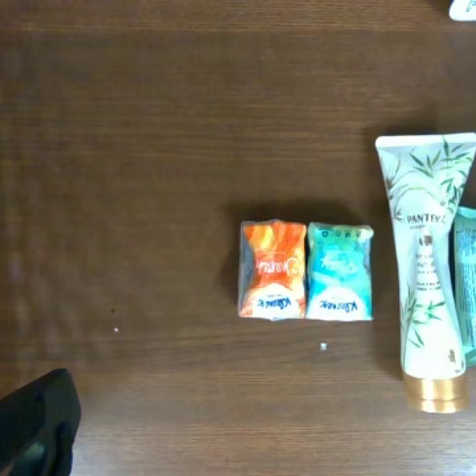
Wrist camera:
Give me a length estimate for the orange packet located at (x=273, y=265). Answer: approx. 0.075 metres
width check, the orange packet located at (x=273, y=265) vs 0.1 metres: is it wider
Reply YES or NO. Answer: NO
What's the depth of the Pantene tube located at (x=426, y=160) in this frame? Answer: approx. 0.322 metres
